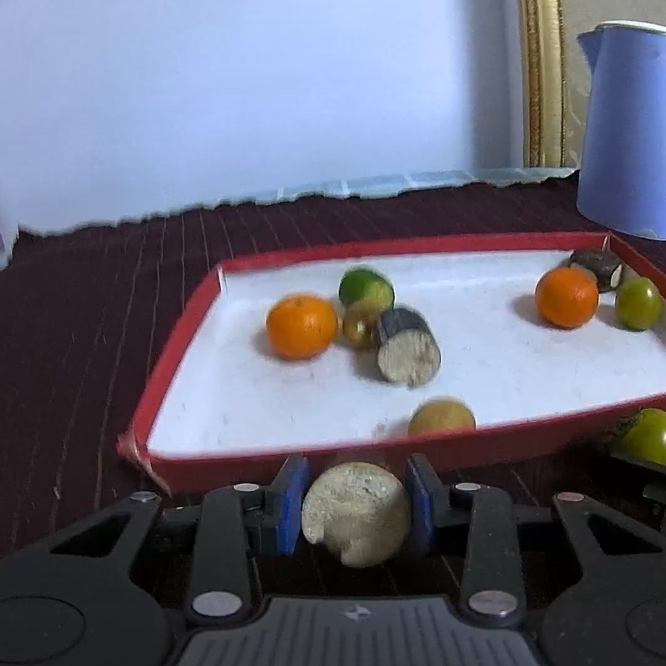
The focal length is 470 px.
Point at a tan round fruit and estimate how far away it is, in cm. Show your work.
Position in the image: (443, 415)
Edge pixels: (411, 418), (471, 412)
Size in pixels = √((471 - 411)² + (418 - 412)²) = 60 px
Real size ≈ 2.7 cm
Depth = focal length · real size / size in pixels = 470 · 2.7 / 60 = 21.1 cm
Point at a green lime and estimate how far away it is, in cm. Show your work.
Position in the image: (362, 284)
Edge pixels: (339, 287), (392, 288)
Size in pixels = √((392 - 339)² + (288 - 287)²) = 53 px
Real size ≈ 3.4 cm
Depth = focal length · real size / size in pixels = 470 · 3.4 / 53 = 30.2 cm
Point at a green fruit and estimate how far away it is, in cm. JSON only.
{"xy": [638, 299], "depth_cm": 26.2}
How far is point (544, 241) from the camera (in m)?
0.331
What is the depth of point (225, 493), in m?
0.099
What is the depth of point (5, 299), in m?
0.422
